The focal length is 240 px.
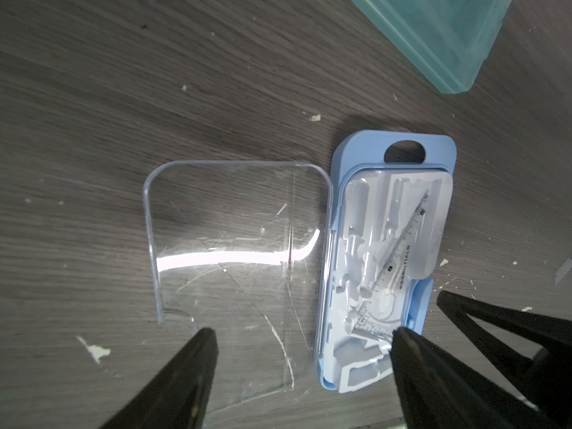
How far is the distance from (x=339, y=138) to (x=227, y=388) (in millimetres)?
186

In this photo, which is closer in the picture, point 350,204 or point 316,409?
point 350,204

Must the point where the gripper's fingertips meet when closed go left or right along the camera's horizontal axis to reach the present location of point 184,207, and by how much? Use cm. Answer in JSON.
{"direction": "left", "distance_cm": 6.0}

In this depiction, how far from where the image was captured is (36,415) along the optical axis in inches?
5.51

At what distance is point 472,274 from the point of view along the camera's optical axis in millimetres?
258

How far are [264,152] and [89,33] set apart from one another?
0.087 m

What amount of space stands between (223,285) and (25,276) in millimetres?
92

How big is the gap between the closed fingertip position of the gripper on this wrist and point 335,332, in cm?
9.8

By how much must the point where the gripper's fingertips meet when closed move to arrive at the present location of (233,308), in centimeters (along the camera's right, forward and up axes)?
(-3.9, 6.8, -1.1)

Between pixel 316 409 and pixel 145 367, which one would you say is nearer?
pixel 145 367

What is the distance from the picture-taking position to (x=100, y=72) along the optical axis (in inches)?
4.17

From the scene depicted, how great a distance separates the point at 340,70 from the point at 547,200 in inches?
12.38

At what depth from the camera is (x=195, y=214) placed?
13.8 centimetres

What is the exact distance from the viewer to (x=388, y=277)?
0.595 feet

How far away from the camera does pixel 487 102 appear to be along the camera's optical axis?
0.193m

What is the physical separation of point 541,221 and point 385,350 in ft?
0.855

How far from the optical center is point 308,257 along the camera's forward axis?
0.174 m

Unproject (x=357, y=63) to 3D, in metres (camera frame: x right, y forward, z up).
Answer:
(0.045, 0.144, 0.087)

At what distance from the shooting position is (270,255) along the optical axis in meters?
0.163

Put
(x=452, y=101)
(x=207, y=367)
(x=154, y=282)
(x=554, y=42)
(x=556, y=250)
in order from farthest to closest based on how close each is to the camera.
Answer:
(x=556, y=250), (x=554, y=42), (x=452, y=101), (x=154, y=282), (x=207, y=367)

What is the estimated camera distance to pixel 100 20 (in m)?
0.101

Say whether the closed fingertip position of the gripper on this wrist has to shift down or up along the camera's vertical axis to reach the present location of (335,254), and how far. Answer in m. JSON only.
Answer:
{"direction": "up", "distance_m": 0.023}

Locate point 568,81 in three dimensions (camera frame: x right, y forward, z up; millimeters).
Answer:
(283, 223, 125)

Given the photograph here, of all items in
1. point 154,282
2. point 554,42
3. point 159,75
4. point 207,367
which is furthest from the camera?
point 554,42

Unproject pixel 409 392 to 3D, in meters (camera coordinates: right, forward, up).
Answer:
(0.044, 0.084, -0.059)

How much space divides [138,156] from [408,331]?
0.140m
